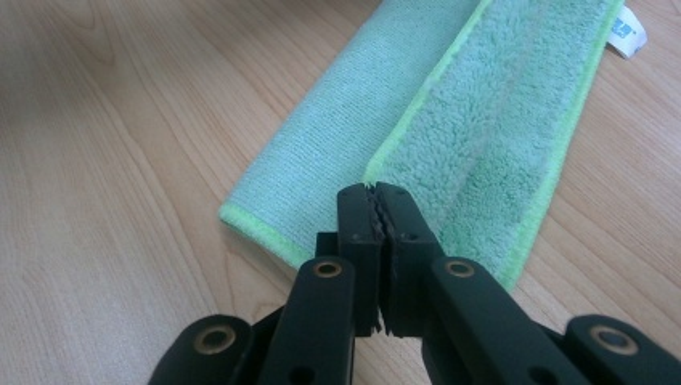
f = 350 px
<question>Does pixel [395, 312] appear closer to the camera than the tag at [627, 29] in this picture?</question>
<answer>Yes</answer>
